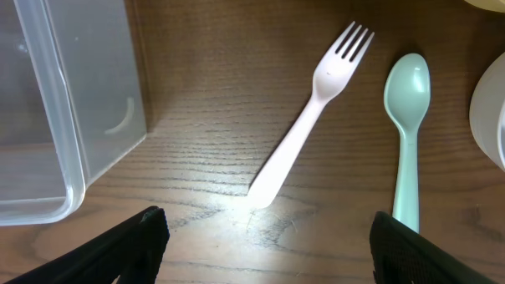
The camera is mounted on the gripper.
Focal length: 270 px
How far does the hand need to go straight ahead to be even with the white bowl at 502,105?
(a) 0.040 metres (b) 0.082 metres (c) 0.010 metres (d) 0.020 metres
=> (b)
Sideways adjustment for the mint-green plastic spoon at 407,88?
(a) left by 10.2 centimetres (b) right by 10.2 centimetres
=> (b)
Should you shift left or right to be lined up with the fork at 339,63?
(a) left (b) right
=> (b)
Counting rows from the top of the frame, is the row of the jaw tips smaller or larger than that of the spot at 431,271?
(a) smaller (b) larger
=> (a)
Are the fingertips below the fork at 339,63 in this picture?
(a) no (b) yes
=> (b)
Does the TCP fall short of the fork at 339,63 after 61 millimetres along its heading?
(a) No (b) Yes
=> (b)
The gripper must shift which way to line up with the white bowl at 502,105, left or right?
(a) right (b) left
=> (a)
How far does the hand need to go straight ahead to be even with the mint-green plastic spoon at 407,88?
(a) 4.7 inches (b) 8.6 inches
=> (a)
